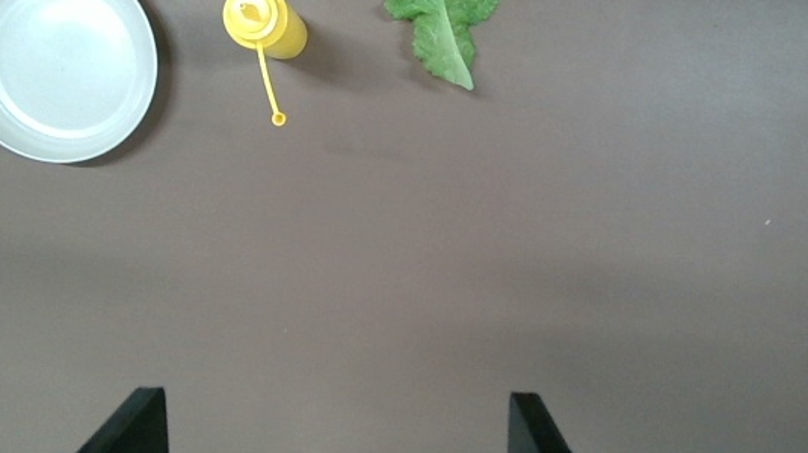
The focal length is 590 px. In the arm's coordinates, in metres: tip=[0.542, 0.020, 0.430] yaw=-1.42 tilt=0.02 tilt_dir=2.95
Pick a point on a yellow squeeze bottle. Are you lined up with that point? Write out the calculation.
Yellow squeeze bottle: at (262, 23)
Spot straight below the gripper: (369, 193)
Error right in the image ≈ -0.073 m
Error up in the image ≈ 0.146 m
Image right, in the arm's axes = (cos(yaw), sin(yaw)) = (cos(-1.42), sin(-1.42)) = (0.150, -0.989)
Image up, in the arm's axes = (-sin(yaw), cos(yaw)) = (0.989, 0.150)
Move = error right * image right + error up * image up = -0.073 * (0.150, -0.989) + 0.146 * (0.989, 0.150) = (0.133, 0.094) m
Target = tip + move = (0.542, 0.020) + (0.133, 0.094) = (0.675, 0.114) m
Length of the move = sqrt(0.133^2 + 0.094^2) = 0.163 m
Lined up (within 0.02 m)? 0.163 >= 0.02, so no
